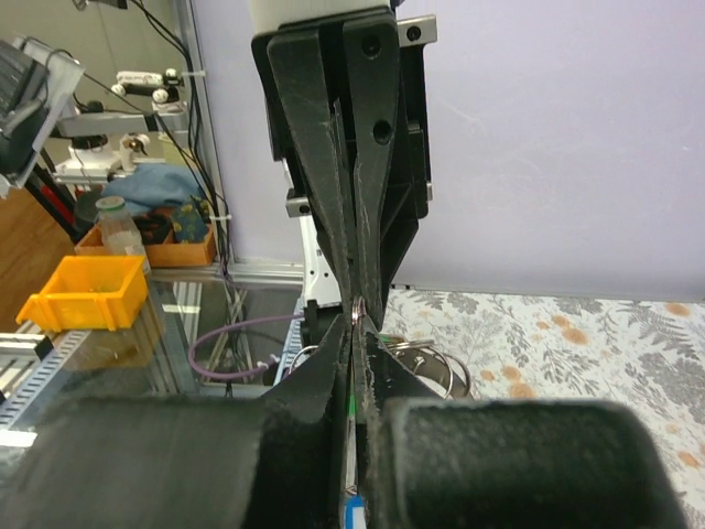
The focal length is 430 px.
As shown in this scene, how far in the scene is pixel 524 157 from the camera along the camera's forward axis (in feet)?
2.470

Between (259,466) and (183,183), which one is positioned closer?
(259,466)

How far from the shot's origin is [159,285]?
2.755ft

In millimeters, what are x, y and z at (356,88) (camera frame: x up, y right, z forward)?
(72, 0, 172)

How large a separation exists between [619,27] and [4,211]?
2.369 m

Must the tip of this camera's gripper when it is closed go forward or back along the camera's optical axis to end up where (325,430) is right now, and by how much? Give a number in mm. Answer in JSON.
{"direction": "back", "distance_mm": 105}

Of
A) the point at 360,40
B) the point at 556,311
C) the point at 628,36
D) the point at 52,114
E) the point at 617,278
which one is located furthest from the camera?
the point at 617,278

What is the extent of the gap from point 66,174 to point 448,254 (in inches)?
44.55

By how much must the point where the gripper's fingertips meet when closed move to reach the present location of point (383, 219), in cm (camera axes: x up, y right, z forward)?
(4.1, 1.3, 4.4)

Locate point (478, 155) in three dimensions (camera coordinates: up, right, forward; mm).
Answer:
(200, 215, 757)

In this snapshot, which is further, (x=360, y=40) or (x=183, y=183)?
(x=183, y=183)

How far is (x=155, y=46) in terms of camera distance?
2.088m

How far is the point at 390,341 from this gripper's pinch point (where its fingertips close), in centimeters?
57.6

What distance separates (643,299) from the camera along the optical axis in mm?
823

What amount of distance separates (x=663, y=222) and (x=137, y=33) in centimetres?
231.6

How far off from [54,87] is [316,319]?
1.461 ft

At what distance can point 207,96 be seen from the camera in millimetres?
720

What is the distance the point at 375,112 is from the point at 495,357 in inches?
23.49

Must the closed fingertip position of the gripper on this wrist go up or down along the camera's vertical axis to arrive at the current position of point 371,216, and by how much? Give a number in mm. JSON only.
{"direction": "up", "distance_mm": 40}

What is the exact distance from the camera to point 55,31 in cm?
205.7

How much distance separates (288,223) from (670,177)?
70.3 centimetres

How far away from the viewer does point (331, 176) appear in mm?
177

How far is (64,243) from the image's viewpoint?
7.403 ft

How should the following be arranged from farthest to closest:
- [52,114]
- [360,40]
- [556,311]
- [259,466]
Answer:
[556,311] → [52,114] → [360,40] → [259,466]

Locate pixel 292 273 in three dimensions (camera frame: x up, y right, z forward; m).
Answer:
(-0.009, -0.130, 0.883)

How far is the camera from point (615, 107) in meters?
0.696

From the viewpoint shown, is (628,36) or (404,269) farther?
(404,269)
